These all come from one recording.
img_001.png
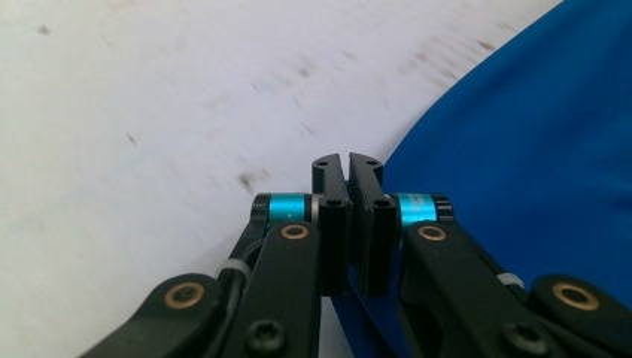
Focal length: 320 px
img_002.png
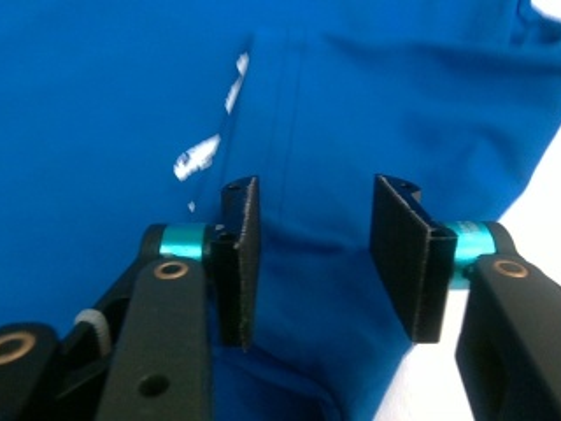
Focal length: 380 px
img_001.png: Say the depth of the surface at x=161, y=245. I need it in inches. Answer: Around 4.8 inches.
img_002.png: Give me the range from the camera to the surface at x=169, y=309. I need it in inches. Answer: Around 2.4 inches.
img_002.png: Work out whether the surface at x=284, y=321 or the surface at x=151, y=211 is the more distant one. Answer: The surface at x=151, y=211.
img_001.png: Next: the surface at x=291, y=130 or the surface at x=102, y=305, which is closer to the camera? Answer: The surface at x=102, y=305.
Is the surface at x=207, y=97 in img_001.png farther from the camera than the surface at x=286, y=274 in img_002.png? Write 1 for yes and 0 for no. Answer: 1
